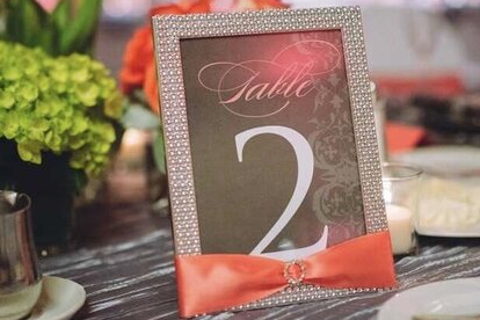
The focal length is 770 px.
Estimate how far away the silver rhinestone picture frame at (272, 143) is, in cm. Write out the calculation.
Opposite edges: (253, 12), (284, 305)
Actual size ≈ 30.1 cm
Apparent size = sqrt((284 - 253)^2 + (305 - 12)^2) = 295 px
Depth = focal length * actual size / apparent size = 770 * 30.1 / 295 = 78.6 cm
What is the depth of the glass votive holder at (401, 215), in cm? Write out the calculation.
Opposite edges: (401, 165), (401, 256)
Actual size ≈ 10.7 cm
Apparent size = 256 - 165 = 91 px
Depth = focal length * actual size / apparent size = 770 * 10.7 / 91 = 90.5 cm
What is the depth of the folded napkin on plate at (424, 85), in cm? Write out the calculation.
Opposite edges: (376, 87), (465, 84)
Actual size ≈ 26.9 cm
Apparent size = sqrt((465 - 376)^2 + (87 - 84)^2) = 89 px
Depth = focal length * actual size / apparent size = 770 * 26.9 / 89 = 232.7 cm
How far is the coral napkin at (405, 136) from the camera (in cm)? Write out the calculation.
Opposite edges: (385, 135), (425, 135)
Actual size ≈ 7.6 cm
Apparent size = 425 - 385 = 40 px
Depth = focal length * actual size / apparent size = 770 * 7.6 / 40 = 146.3 cm
